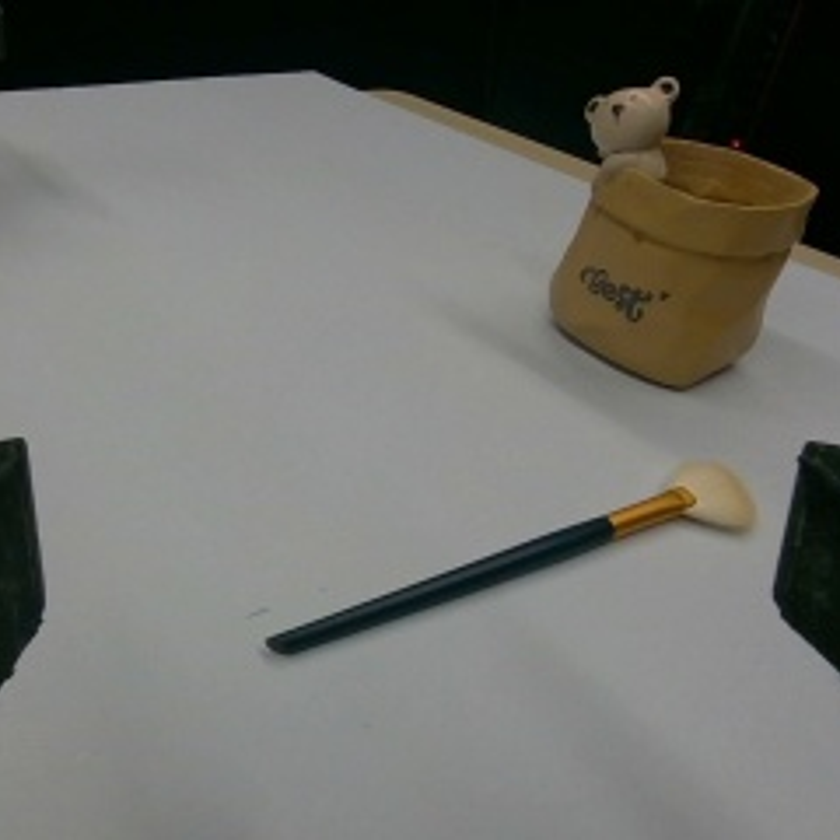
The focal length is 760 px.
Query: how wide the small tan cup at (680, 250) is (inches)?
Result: Around 2.9 inches.
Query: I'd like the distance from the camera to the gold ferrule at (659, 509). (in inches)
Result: Around 9.1 inches.
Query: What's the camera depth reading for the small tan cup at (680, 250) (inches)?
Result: Around 10.7 inches.
